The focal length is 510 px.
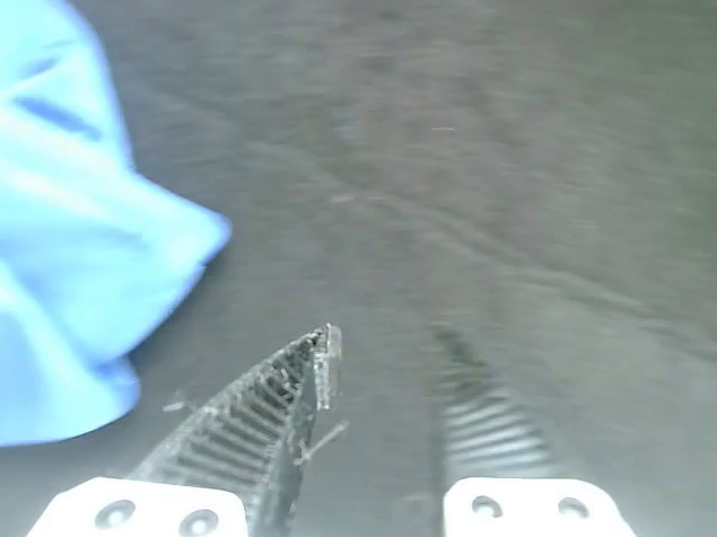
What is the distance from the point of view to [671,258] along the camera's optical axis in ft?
0.666

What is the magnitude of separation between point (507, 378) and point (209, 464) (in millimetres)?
145

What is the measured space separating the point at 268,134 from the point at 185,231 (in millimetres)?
52

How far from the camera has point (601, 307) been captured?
20.3 cm

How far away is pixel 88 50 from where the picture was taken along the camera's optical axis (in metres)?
0.207

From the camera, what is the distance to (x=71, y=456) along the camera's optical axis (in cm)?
20.9

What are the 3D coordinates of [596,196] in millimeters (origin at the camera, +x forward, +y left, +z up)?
(205, -94, 28)

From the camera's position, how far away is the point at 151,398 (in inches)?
8.22

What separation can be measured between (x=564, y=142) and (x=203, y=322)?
6.35 inches

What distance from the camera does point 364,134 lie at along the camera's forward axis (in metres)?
0.208

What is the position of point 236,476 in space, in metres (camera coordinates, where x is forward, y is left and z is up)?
(0.084, 0.020, -0.034)

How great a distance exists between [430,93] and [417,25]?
0.093 feet

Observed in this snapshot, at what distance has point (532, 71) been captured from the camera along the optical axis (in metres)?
0.207

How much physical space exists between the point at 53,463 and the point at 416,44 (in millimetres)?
225

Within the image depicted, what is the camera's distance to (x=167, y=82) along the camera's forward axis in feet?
0.690

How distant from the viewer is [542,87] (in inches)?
8.12

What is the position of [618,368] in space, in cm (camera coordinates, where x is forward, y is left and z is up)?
(20.3, -10.1, -3.9)
